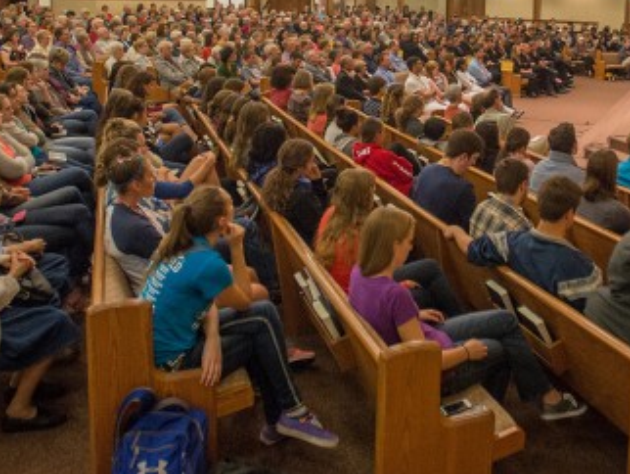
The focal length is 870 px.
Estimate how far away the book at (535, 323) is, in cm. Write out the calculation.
Endpoints: (517, 306), (553, 341)
Real size ~ 17.8 cm
Size in pixels = sqrt((553 - 517)**2 + (341 - 306)**2) = 50 px
Depth = focal length * real size / size in pixels = 870 * 17.8 / 50 = 309.7 cm
